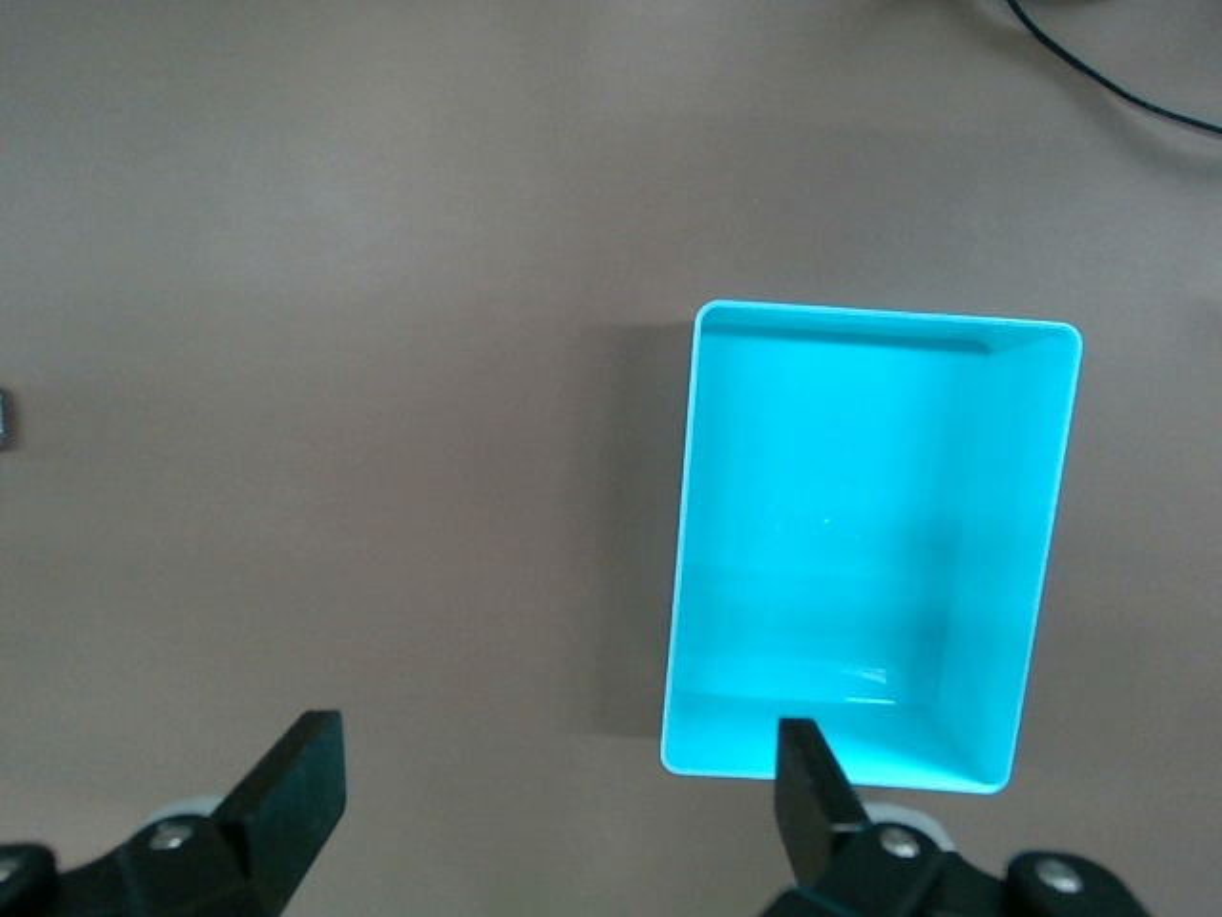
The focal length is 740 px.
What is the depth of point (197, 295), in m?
0.557
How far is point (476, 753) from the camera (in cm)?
61.7
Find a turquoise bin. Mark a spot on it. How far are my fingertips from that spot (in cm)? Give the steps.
Where the fingertips would meet: at (566, 730), depth ≈ 16.4 cm
Turquoise bin: at (875, 457), depth ≈ 56.7 cm
Ahead = object depth - fingertip depth = 56.7 - 16.4 = 40.3 cm
Right of the fingertips ≈ 21.1 cm
Down from the fingertips ≈ -6.3 cm
Total distance = sqrt(ahead^2 + right^2 + down^2) = sqrt(40.3^2 + 21.1^2 + (-6.3)^2) = 45.9 cm
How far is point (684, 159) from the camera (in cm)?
53.3
